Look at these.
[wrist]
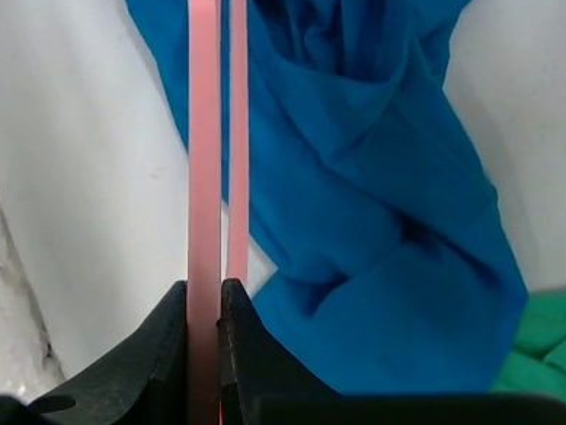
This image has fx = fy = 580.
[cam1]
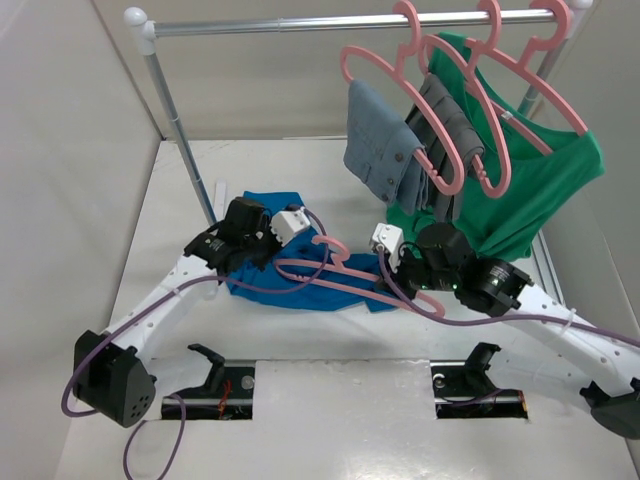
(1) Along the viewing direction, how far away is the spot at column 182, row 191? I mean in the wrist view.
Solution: 13.5 inches
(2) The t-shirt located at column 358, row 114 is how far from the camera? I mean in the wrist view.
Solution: 12.5 inches
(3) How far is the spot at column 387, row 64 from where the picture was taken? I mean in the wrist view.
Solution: 12.6 inches
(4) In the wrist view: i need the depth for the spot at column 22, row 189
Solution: 13.2 inches
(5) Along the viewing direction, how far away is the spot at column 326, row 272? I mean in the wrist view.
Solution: 12.7 inches
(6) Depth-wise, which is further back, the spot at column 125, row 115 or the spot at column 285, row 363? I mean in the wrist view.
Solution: the spot at column 125, row 115
